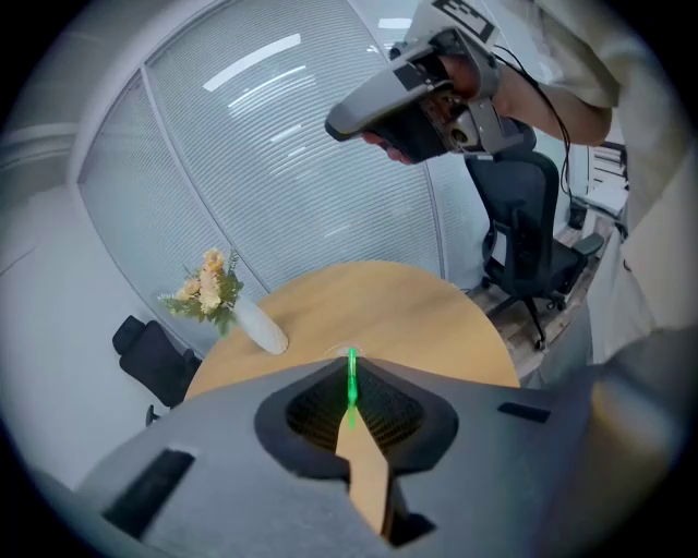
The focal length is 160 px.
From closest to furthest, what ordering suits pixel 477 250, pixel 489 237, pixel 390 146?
1. pixel 390 146
2. pixel 489 237
3. pixel 477 250

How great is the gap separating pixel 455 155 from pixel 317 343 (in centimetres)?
110.2

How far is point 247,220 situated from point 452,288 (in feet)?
2.974

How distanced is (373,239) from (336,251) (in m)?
0.216

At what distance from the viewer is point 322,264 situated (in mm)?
921

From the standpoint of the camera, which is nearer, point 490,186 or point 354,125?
point 354,125

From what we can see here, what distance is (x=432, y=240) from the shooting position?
3.115 ft

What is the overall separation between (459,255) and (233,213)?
140.3 centimetres

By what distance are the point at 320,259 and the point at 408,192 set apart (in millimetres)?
602

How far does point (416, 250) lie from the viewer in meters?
0.968

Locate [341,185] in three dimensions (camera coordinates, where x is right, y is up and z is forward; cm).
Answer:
(-3.6, 44.2, 72.5)

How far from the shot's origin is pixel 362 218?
82.4 centimetres

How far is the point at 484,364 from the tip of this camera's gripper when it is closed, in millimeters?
271

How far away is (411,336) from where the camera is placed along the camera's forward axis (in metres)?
0.332

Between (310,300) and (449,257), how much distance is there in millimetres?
964

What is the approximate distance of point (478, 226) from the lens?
3.057ft

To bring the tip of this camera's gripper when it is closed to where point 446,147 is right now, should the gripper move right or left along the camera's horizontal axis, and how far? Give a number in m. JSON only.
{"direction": "right", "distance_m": 0.101}

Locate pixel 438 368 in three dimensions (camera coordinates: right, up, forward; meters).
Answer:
(0.161, -0.164, 0.254)

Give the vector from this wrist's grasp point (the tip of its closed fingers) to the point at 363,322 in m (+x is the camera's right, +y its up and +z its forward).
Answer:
(0.029, -0.061, 0.308)

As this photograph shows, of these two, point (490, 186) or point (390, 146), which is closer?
point (390, 146)

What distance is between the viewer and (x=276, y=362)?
1.330ft

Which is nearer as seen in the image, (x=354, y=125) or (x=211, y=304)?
(x=354, y=125)

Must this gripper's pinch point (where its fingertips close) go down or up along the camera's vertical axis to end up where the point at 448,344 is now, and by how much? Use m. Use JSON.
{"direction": "down", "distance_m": 0.077}

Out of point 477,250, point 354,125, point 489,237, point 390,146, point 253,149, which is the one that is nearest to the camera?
point 354,125

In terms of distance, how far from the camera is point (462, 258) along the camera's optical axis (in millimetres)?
1051

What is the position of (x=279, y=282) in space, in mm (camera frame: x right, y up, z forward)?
(-413, -28, 932)

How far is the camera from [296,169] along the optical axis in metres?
0.654
